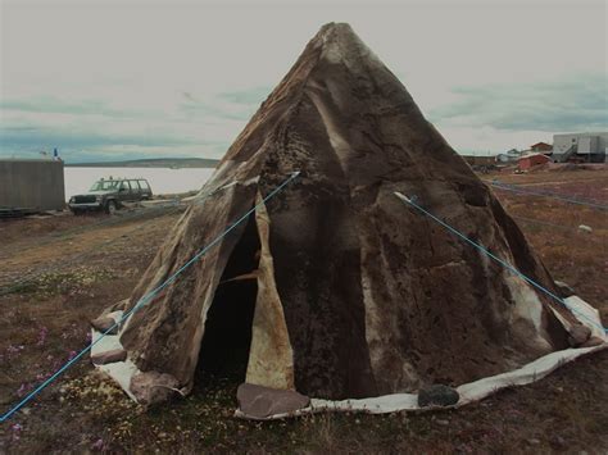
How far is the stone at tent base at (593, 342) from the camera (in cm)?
715.0
